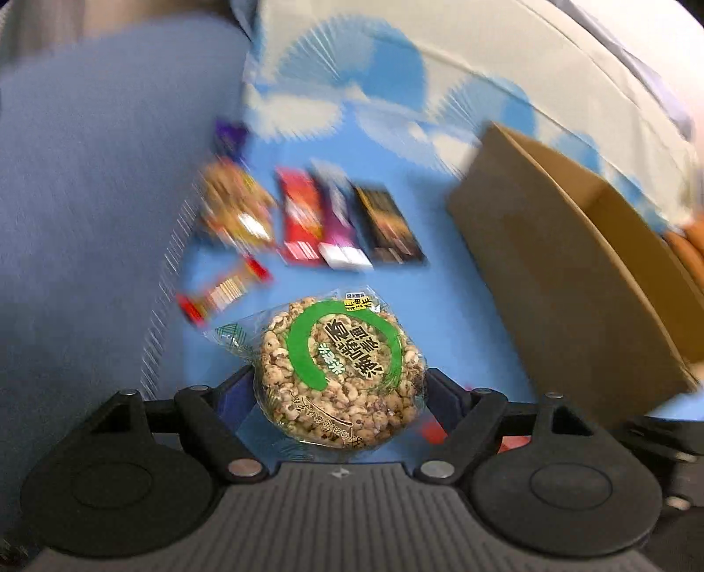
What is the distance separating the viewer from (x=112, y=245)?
10.2 cm

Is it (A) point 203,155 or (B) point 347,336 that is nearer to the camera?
(B) point 347,336

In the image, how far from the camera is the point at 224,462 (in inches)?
2.37

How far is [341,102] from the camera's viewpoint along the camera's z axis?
503 mm

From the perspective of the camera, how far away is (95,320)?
0.294 feet

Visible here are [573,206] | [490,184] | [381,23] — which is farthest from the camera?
[381,23]

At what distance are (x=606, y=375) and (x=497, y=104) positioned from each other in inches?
23.09

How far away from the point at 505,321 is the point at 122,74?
1.161 ft

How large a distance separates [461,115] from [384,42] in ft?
0.685

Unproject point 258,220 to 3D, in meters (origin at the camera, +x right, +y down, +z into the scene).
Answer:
(-0.068, -0.059, 0.255)

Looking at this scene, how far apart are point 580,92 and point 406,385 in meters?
0.842

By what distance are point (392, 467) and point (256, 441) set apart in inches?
4.81

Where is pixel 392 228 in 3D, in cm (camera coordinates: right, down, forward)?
(4.7, -6.2, 30.6)

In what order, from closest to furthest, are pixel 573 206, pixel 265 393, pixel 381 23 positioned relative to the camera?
pixel 265 393 < pixel 573 206 < pixel 381 23

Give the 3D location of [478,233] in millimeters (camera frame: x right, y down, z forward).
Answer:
(150, -66, 338)

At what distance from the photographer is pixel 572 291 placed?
8.29 inches

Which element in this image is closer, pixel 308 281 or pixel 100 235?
pixel 100 235

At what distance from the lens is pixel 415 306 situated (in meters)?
0.267

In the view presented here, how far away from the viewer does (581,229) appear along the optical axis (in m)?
0.201

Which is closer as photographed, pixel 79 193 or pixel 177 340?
pixel 79 193

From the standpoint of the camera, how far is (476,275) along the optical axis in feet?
1.052

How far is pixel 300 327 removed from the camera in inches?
5.50

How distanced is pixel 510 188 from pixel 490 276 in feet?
0.303
